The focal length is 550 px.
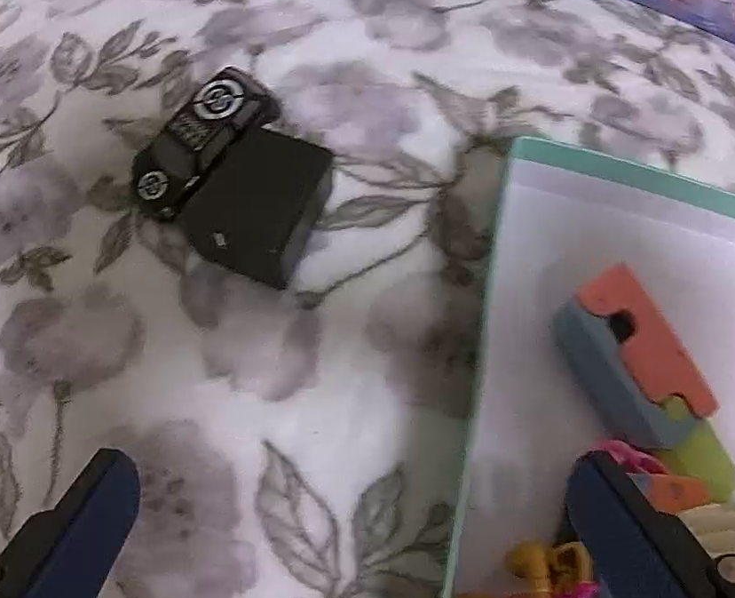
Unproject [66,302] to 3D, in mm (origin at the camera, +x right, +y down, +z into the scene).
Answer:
(-125, 1, 202)

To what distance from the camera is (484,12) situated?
278mm

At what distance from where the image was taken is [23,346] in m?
0.193

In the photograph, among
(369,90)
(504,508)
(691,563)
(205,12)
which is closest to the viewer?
(691,563)

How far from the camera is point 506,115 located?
234 mm

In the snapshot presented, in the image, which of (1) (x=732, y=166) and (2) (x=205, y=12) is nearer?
(1) (x=732, y=166)

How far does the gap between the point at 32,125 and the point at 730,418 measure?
0.364 metres

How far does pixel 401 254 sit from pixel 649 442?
12.0 centimetres

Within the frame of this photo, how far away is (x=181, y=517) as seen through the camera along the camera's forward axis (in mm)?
174

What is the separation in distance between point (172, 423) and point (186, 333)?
35 millimetres

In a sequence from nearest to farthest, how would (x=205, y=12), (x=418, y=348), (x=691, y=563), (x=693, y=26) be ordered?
(x=691, y=563) < (x=418, y=348) < (x=205, y=12) < (x=693, y=26)

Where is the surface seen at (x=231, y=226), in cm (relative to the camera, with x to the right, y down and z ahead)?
(-4.8, -2.6, 18.6)

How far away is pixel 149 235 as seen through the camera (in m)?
0.215

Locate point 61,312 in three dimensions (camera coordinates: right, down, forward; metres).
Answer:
(-0.126, 0.005, 0.200)

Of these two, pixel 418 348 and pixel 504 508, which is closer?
pixel 504 508

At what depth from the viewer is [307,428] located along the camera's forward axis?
0.620 feet

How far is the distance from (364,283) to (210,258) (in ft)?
0.200

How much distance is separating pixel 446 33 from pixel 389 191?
0.111 meters

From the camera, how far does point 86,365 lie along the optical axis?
193mm

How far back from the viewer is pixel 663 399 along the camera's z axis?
0.574ft

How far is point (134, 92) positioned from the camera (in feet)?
0.802

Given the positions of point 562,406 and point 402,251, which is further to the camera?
point 402,251

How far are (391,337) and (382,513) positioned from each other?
65mm
